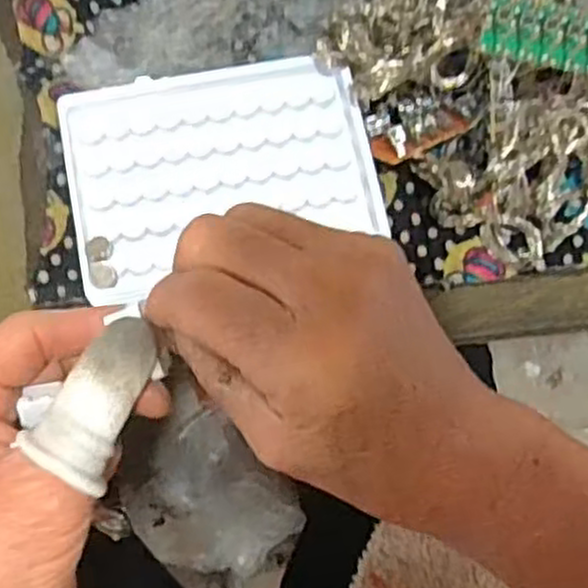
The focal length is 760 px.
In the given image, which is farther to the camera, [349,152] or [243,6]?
[243,6]

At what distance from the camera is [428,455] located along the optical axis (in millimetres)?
221

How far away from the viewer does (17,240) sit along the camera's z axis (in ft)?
1.123

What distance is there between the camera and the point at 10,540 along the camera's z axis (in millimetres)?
215

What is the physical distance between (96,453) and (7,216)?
161 millimetres

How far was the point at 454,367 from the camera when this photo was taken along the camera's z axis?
24.3 cm

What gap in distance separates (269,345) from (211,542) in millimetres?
672

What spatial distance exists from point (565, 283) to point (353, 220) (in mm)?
102

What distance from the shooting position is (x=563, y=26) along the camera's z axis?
0.320 m

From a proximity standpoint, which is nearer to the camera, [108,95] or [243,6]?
[108,95]

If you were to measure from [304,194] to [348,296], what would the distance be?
14.0 centimetres

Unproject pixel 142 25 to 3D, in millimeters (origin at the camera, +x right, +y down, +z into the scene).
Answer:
(-74, -126, 372)

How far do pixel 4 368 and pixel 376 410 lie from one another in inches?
4.80

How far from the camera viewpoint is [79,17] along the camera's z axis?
0.367 meters

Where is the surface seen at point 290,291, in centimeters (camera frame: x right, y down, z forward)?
(-0.2, 0.0, 21.4)

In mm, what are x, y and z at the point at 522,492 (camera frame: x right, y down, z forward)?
(69, 62, 240)

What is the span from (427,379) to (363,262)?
3.9cm

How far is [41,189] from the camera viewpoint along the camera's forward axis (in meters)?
0.346

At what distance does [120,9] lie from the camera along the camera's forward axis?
0.373 metres

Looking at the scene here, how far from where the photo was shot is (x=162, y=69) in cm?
36.9
